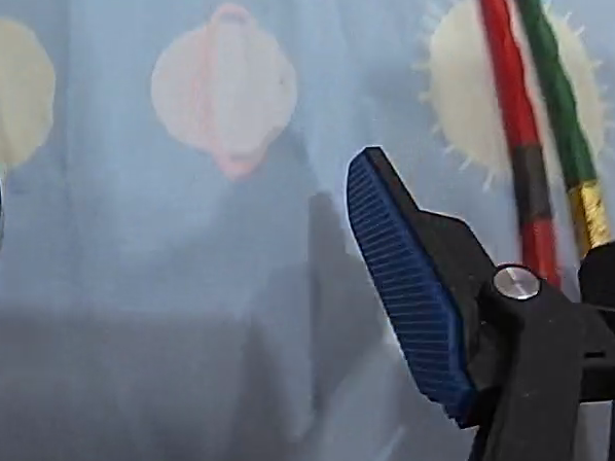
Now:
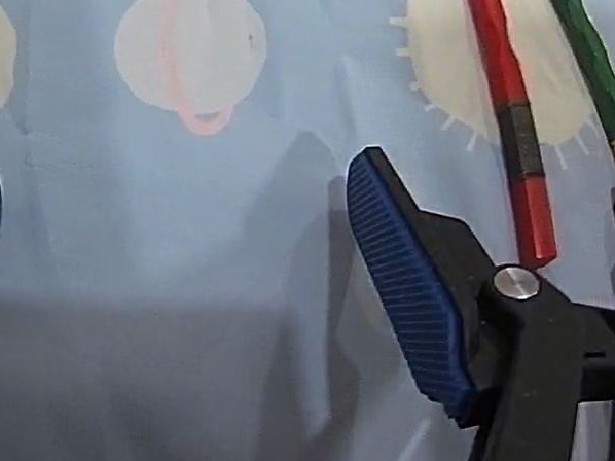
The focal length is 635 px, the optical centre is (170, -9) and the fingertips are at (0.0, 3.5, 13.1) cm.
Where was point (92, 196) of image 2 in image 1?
[122, 228]
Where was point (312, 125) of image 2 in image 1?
[337, 166]
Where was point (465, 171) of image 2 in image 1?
[480, 209]
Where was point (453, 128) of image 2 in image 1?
[470, 168]
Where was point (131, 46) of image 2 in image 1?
[167, 87]
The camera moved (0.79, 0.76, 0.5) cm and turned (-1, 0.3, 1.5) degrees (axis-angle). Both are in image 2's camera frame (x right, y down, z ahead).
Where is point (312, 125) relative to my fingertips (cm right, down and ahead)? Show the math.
In image 1: (337, 166)
Lens distortion: too large to triangulate
Estimated depth ≈ 13.6 cm
Right of the camera ≈ 3.2 cm
Down from the camera ≈ 3.0 cm
From the fingertips = (right, down, depth) - fingertips = (3.2, 3.0, 13.6) - (0.0, 3.5, 13.1) = (3.2, -0.5, 0.5) cm
Is that point where the fingertips would close? maybe
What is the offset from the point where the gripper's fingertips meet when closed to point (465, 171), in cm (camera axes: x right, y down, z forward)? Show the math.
In image 1: (480, 209)
Lens distortion: too large to triangulate
Estimated depth ≈ 12.9 cm
Right of the camera ≈ 6.7 cm
Down from the camera ≈ 4.1 cm
From the fingertips = (right, down, depth) - fingertips = (6.7, 4.1, 12.9) - (0.0, 3.5, 13.1) = (6.7, 0.6, -0.2) cm
Is that point where the fingertips would close? no
